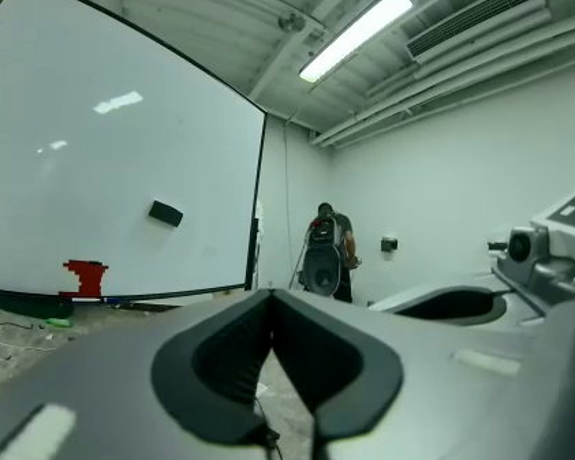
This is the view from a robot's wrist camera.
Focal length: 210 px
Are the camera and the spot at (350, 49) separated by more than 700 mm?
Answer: Yes
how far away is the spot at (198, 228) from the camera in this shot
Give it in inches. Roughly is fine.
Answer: 26
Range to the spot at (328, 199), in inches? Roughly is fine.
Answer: 112
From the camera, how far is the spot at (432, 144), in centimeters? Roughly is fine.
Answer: 169
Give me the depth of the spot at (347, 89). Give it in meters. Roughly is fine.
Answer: 1.88
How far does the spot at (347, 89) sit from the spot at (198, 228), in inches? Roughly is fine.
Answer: 85
